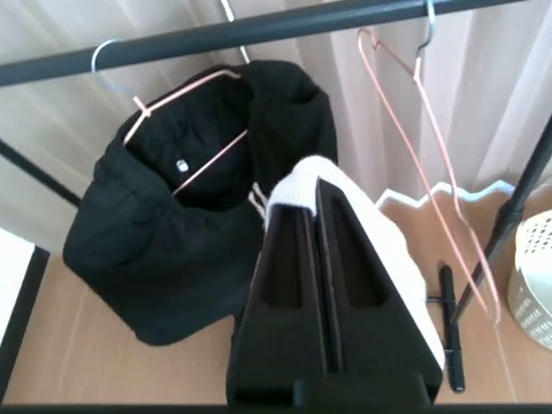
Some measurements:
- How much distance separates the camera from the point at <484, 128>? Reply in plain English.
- The range from the camera to the point at <484, 128> is 110.4 centimeters.
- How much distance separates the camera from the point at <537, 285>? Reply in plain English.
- The range from the camera to the point at <537, 285> is 121.3 centimeters.
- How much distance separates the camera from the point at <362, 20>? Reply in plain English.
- The range from the camera to the point at <362, 20> is 31.0 centimeters.
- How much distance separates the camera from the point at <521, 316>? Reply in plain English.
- The range from the camera to the point at <521, 316> is 112.8 centimeters.
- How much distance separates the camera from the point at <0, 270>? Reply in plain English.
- The range from the camera to the point at <0, 270> is 159.0 centimeters.
